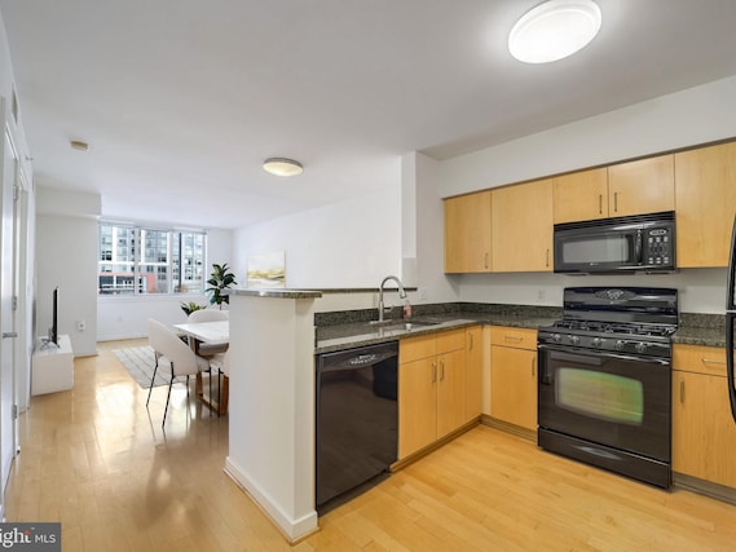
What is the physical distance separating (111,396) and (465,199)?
166 inches

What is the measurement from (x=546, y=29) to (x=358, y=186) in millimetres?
3337

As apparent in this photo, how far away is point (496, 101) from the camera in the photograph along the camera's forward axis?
2.39m

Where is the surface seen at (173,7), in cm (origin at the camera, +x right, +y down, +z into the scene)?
(-89, -124, 165)

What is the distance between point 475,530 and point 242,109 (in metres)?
3.04

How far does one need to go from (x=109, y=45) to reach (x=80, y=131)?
155cm

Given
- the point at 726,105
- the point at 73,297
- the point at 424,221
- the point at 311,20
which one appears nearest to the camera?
the point at 311,20

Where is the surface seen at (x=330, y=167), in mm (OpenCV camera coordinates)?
(-411, -1230, 3955)

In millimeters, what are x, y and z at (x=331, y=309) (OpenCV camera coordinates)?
(-265, 254, 2643)

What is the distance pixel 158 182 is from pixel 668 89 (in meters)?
5.28

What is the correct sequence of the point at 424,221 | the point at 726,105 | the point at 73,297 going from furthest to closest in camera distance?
the point at 73,297
the point at 424,221
the point at 726,105

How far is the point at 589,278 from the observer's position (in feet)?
9.18

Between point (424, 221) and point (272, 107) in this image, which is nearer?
point (272, 107)

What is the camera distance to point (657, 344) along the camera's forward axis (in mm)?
2026

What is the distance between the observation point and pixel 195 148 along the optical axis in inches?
134

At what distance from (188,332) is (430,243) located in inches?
105

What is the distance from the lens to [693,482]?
195cm

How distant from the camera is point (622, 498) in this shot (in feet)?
6.34

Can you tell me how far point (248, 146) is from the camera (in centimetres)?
335

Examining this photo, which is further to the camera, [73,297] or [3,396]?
[73,297]

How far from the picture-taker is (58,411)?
3399mm

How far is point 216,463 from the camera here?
2446 mm

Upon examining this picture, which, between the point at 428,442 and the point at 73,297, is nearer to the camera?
the point at 428,442
